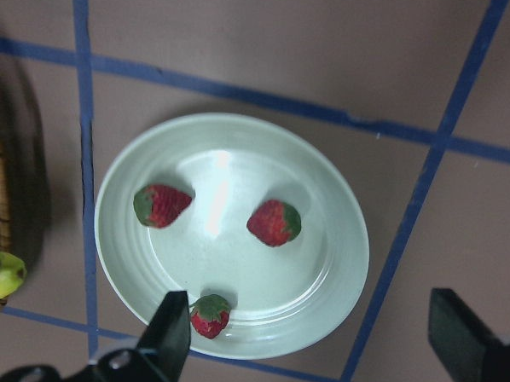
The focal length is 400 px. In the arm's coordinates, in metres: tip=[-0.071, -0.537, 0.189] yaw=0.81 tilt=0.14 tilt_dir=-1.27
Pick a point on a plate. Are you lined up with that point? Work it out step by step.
Plate: at (291, 292)
Spot straight below the gripper: (312, 196)
Error right in the picture ≈ -0.016 m
Error up in the picture ≈ -0.086 m
Picture right, in the arm's axes = (cos(yaw), sin(yaw)) = (cos(0.81), sin(0.81)) = (0.689, 0.724)
Picture up, in the arm's axes = (-sin(yaw), cos(yaw)) = (-0.724, 0.689)
Move = error right × picture right + error up × picture up = -0.016 × (0.689, 0.724) + (-0.086) × (-0.724, 0.689) = (0.051, -0.071) m
Target = tip + move = (-0.071, -0.537) + (0.051, -0.071) = (-0.020, -0.608) m
Length of the move = √(0.051² + (-0.071)²) = 0.087 m
Lined up (within 0.02 m)? 0.087 ≥ 0.02, so no
